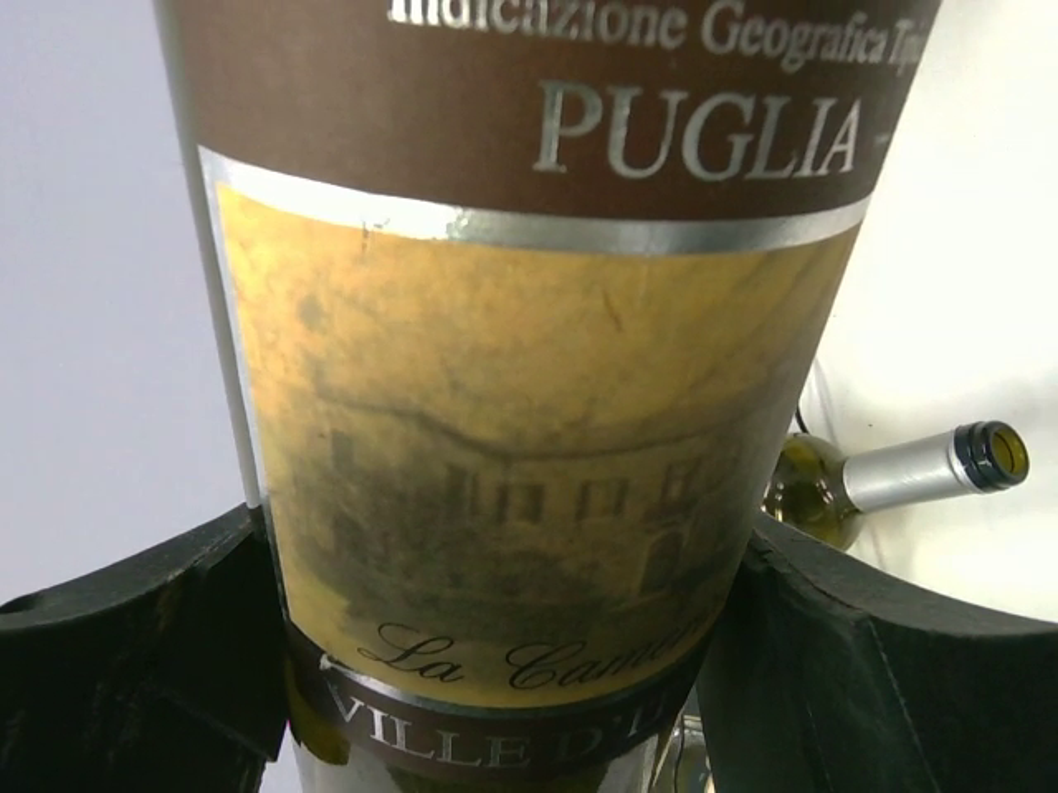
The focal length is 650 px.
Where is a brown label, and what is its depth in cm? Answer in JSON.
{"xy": [582, 108], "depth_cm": 4.7}
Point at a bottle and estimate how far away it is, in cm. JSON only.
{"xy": [820, 491], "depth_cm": 31.7}
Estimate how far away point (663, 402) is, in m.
0.061
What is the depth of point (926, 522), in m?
0.335
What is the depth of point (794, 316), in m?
0.064
